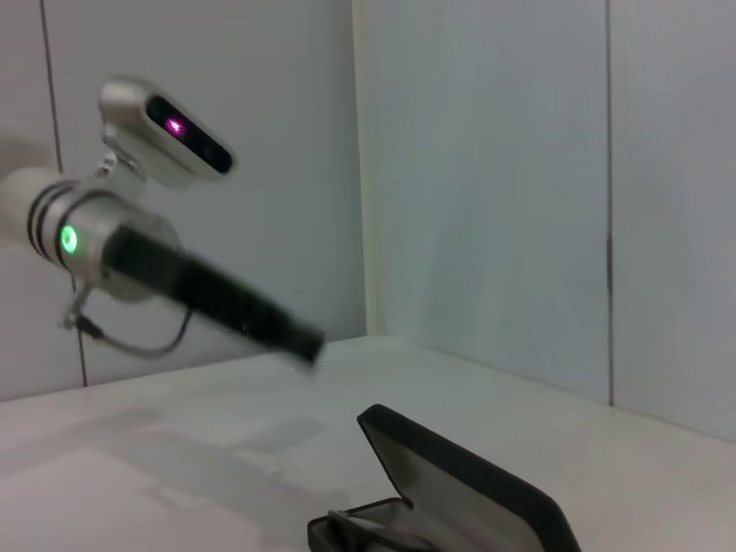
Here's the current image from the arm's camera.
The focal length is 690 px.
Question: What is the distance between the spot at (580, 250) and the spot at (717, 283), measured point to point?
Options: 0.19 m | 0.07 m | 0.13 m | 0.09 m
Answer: 0.13 m

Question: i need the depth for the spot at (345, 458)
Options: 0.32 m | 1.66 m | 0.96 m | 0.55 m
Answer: 0.55 m

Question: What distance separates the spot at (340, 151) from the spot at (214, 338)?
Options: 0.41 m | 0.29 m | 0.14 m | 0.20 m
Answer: 0.29 m

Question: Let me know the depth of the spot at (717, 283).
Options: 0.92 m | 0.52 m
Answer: 0.52 m

